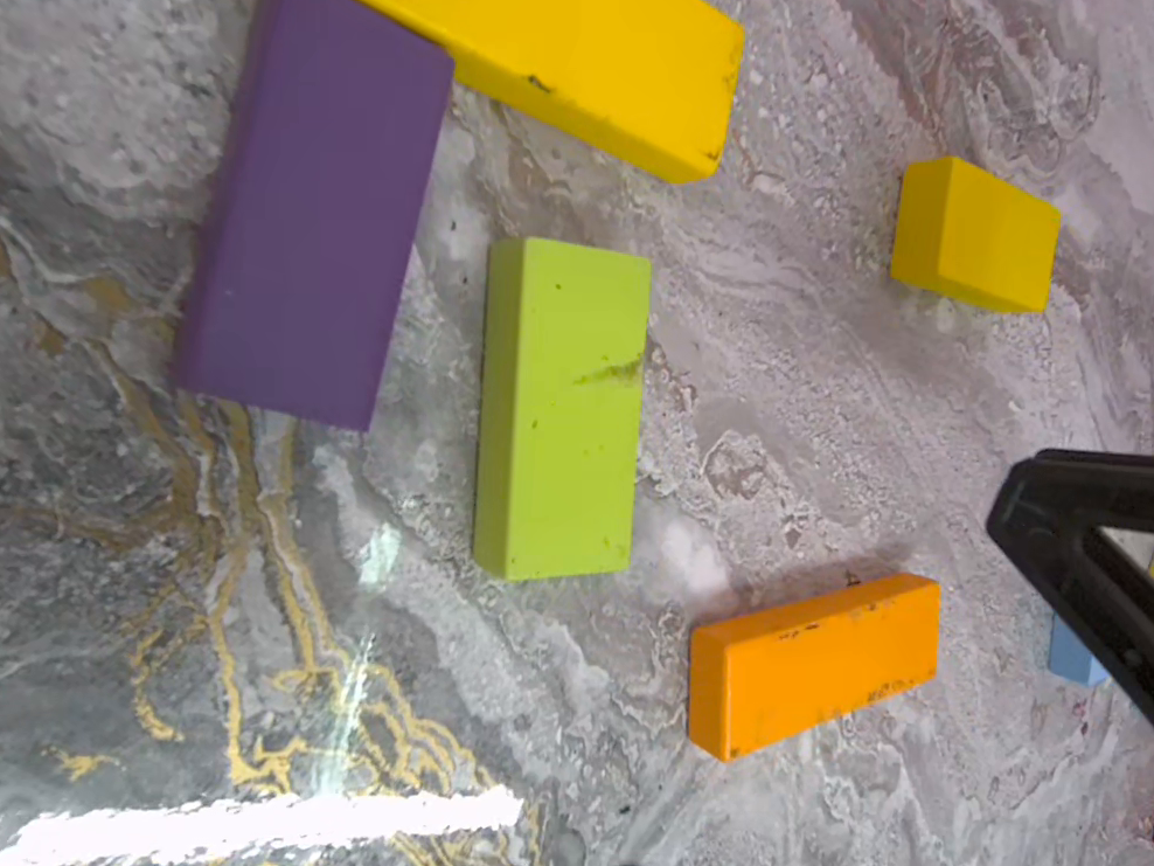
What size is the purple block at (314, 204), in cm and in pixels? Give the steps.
Actual span ≈ 5.9 cm
Endpoints: (266, 407), (363, 3)
Apparent span = sqrt((363 - 266)^2 + (407 - 3)^2) = 415 px
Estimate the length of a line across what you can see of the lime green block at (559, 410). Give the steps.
Actual span ≈ 3.2 cm
Endpoints: (483, 407), (640, 415)
Apparent span = sqrt((640 - 483)^2 + (415 - 407)^2) = 157 px
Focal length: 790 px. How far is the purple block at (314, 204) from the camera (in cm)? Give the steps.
Depth = focal length * actual span / apparent span = 790 * 5.9 / 415 = 11.2 cm
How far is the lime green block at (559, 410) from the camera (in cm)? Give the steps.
Depth = focal length * actual span / apparent span = 790 * 3.2 / 157 = 16.1 cm
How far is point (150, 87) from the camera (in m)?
0.119
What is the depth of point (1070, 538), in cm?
14.3
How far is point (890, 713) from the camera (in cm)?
25.2
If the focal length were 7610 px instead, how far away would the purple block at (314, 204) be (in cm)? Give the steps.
Depth = focal length * actual span / apparent span = 7610 * 5.9 / 415 = 108.2 cm
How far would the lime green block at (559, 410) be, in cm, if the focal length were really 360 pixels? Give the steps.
Depth = focal length * actual span / apparent span = 360 * 3.2 / 157 = 7.3 cm
